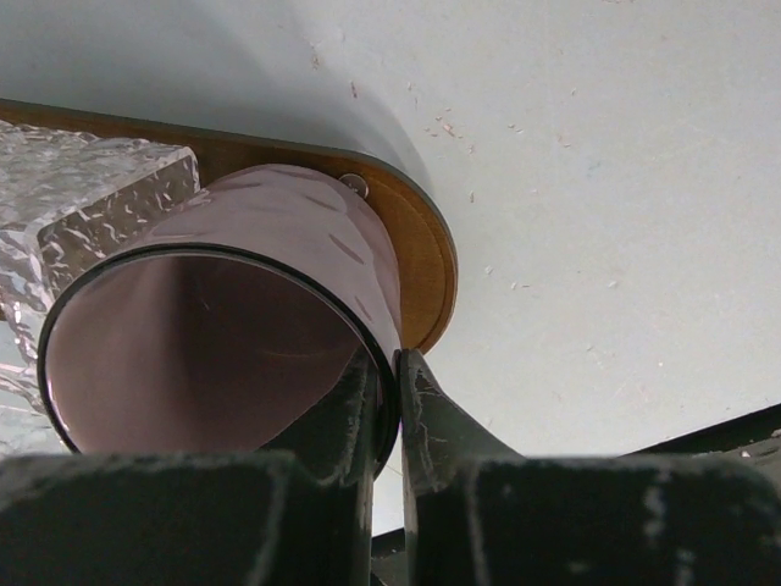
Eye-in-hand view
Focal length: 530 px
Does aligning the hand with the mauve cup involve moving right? no
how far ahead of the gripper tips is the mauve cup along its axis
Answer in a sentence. Measured along the approach axis, the fingertips are short of the mauve cup by 25 mm.
